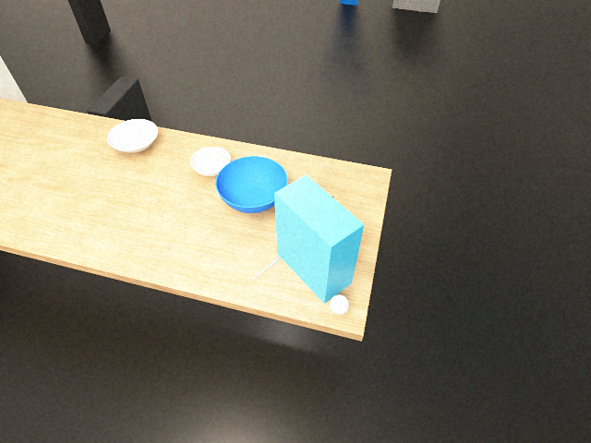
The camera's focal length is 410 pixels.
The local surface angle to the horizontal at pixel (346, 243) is 89°.
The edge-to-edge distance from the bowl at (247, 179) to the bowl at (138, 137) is 25 centimetres.
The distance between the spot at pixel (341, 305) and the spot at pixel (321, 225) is 19 centimetres.
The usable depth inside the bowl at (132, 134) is 4 centimetres.
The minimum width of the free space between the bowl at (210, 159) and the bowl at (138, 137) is 13 centimetres.
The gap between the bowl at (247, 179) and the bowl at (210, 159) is 3 centimetres.
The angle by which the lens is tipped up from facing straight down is 39°.
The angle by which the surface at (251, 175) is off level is 47°.
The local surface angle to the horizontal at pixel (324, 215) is 0°.
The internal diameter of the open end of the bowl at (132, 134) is 13 centimetres.
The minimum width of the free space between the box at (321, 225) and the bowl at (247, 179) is 9 centimetres.
